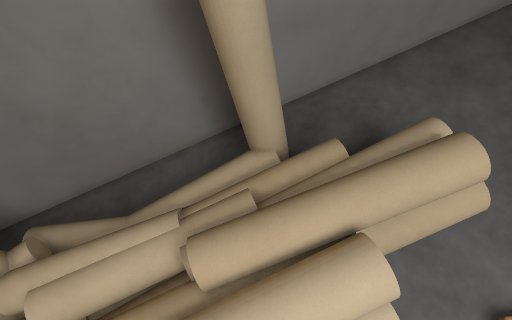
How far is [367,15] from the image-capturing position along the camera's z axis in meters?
1.49

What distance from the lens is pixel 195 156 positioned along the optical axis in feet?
5.44

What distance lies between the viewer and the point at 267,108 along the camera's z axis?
1130 millimetres

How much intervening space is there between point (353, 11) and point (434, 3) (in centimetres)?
51.6

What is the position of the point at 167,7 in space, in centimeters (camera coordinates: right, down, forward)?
(-31.7, -54.7, 110.4)

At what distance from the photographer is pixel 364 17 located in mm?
1492

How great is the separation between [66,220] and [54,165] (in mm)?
321

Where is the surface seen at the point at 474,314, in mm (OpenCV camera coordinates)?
(764, 540, 1076)

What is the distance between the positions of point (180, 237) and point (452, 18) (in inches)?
73.76

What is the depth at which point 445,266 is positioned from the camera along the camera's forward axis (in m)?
1.17

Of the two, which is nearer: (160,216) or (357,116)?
(160,216)

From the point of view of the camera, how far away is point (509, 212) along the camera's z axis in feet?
4.04

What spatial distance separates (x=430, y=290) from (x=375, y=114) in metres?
0.85

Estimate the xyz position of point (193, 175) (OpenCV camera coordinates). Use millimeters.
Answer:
(-324, 80, 1596)

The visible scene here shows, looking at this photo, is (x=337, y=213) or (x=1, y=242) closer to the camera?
(x=337, y=213)

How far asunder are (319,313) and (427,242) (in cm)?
68.4

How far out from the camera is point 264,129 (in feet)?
4.00

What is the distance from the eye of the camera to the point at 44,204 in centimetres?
161.1

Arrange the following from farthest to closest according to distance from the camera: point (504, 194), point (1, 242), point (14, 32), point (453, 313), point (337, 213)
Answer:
1. point (1, 242)
2. point (504, 194)
3. point (453, 313)
4. point (14, 32)
5. point (337, 213)

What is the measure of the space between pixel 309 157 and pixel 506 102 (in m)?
1.10

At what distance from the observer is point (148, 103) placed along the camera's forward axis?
1384 mm

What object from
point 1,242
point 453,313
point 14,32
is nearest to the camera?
point 14,32

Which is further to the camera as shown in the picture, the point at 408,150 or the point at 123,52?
the point at 123,52
